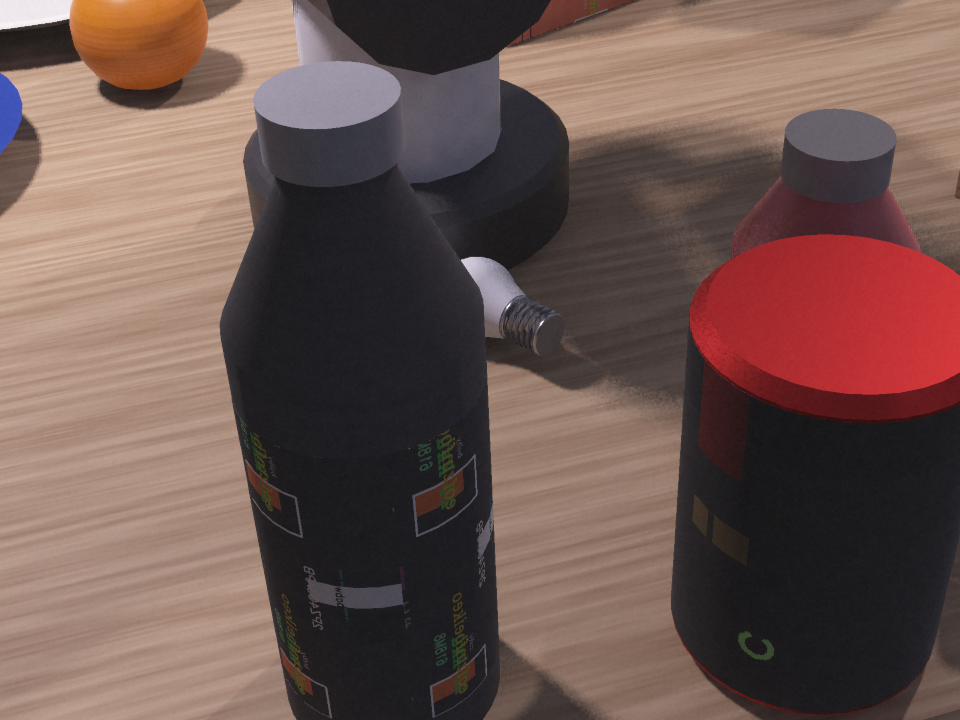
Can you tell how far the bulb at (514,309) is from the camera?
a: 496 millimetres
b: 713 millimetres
a

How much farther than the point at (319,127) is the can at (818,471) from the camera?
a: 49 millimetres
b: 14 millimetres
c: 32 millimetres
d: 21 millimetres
a

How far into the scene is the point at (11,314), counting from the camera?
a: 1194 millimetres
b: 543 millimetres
b

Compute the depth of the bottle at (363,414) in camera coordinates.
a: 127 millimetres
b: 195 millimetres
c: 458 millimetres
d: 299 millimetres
d

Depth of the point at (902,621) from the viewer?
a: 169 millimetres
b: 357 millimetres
b

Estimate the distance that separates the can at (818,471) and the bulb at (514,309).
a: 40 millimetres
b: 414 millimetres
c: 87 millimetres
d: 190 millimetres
d

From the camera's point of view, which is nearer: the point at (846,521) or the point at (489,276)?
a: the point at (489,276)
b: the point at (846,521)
b

